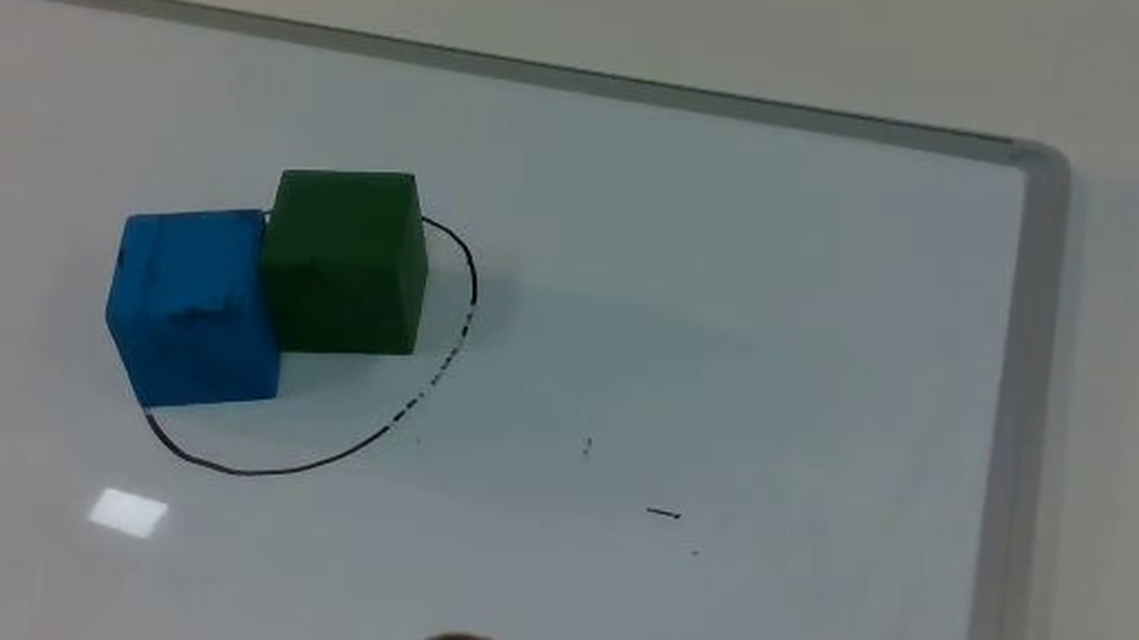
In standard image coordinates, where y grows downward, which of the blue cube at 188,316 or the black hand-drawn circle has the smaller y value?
the blue cube
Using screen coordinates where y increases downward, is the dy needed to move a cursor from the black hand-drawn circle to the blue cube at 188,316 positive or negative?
negative
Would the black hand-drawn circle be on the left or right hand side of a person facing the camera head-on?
right
